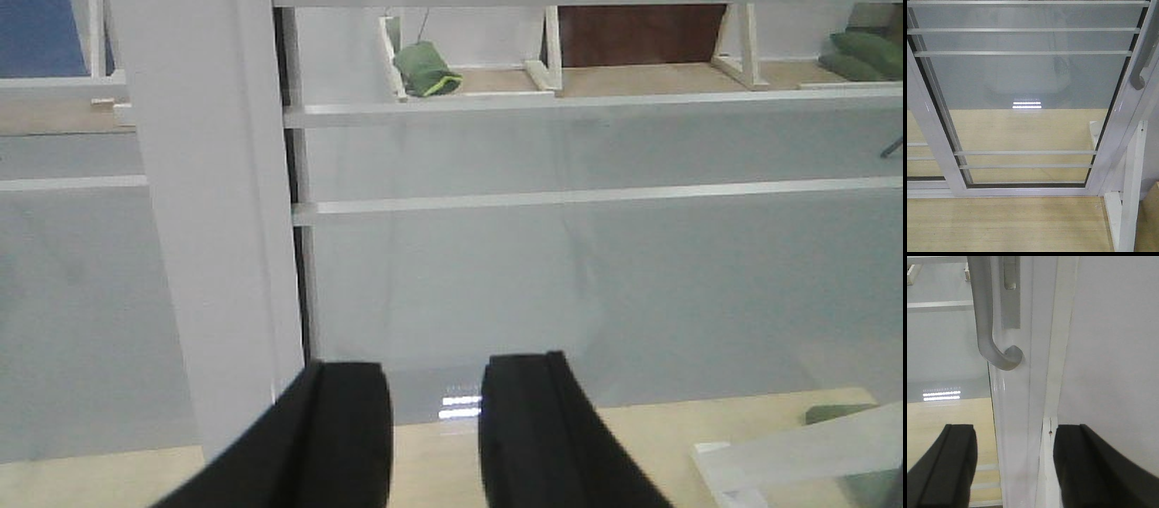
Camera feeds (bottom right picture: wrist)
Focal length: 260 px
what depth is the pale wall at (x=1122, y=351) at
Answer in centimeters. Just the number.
47.4
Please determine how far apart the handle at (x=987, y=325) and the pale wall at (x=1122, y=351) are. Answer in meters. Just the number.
0.257
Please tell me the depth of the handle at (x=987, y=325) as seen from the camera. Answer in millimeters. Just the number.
338
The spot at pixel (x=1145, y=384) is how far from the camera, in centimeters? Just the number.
54.2
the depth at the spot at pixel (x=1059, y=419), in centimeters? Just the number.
58.3
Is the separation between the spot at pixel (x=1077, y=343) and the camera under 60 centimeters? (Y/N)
Y
